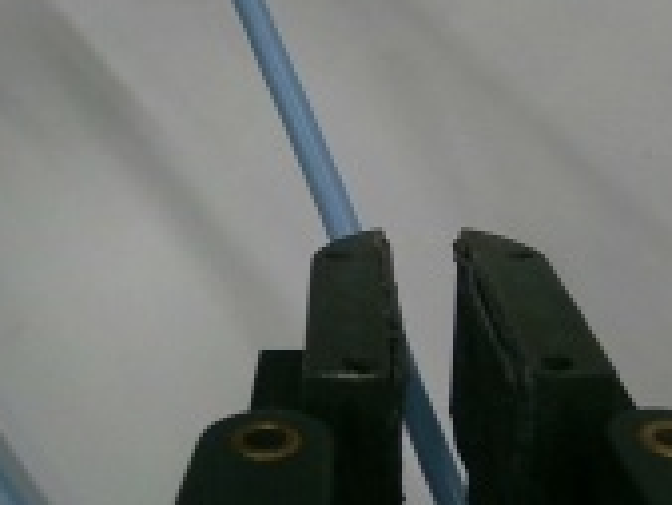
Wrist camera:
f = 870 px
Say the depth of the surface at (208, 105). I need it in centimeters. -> 19.2
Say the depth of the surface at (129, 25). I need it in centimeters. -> 20.3
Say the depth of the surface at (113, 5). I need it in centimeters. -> 20.5
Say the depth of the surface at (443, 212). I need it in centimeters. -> 17.9
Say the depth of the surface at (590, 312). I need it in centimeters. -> 16.8
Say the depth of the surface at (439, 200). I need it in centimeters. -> 18.0
